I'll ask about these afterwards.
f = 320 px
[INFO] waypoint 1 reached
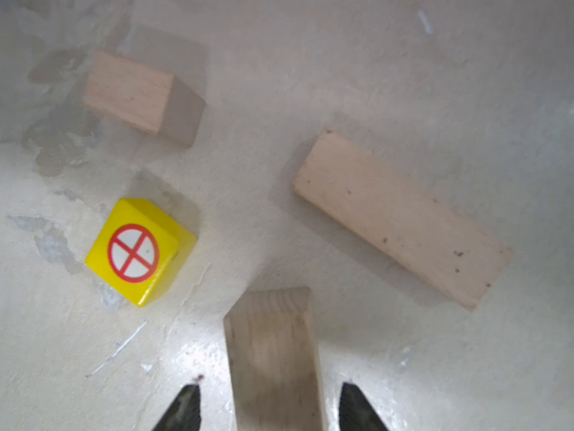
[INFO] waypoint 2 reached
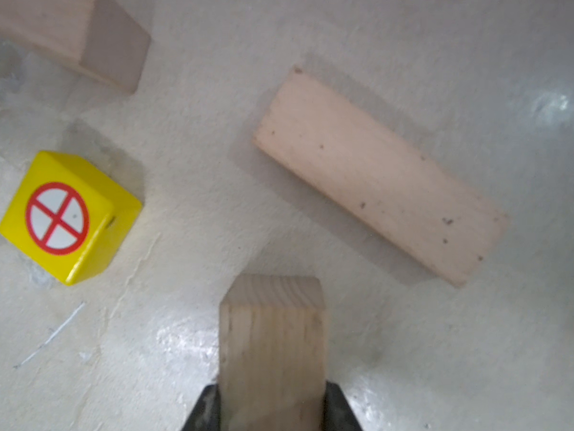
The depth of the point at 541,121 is 0.11 m.
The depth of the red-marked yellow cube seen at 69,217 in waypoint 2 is 0.09 m.
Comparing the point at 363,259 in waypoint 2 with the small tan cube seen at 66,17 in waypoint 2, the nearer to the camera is the small tan cube seen at 66,17 in waypoint 2.
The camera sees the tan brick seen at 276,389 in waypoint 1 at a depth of 0.11 m.
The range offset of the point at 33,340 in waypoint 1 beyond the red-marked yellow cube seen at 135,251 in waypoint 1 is 0.03 m.
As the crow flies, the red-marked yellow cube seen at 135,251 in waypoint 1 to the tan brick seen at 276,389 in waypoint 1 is 0.07 m.
